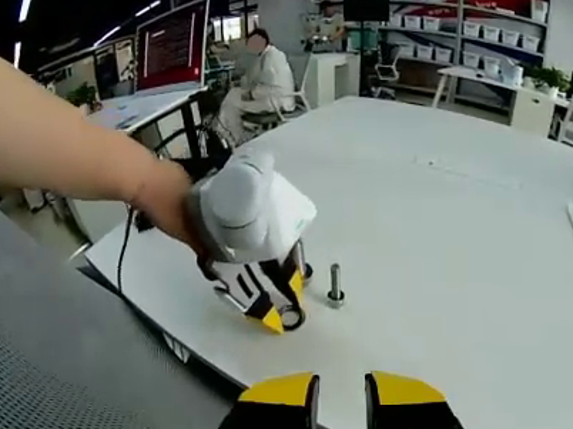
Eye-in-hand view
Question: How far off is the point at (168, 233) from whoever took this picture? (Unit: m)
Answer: 0.242 m.

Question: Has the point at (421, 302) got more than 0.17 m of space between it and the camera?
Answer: Yes.

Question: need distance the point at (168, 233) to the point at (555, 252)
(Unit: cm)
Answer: 55.2 cm.

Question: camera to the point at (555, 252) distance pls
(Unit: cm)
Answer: 34.9 cm.

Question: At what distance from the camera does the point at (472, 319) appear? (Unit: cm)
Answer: 28.8 cm.

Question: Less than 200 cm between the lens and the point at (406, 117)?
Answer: Yes.

